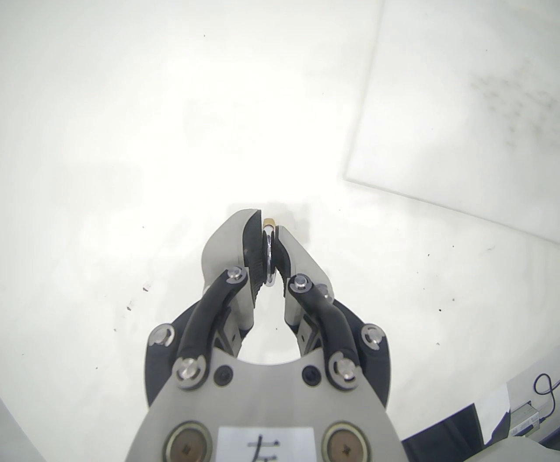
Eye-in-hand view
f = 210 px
Q1. How far is the spot at 188,28 from where the picture was taken? No need to be exact.
A1. About 16 centimeters.

Q2. How far is the spot at 447,182 from where the picture was taken? No need to be exact.
A2. About 17 centimeters.

Q3. How far is the spot at 462,376 from where the picture was taken? No need to be exact.
A3. About 19 centimeters.

Q4. How far is the spot at 188,93 from where the picture was taken? No need to be exact.
A4. About 17 centimeters.

Q5. How far is the spot at 414,368 from where the picture was taken? No need to be exact.
A5. About 19 centimeters.

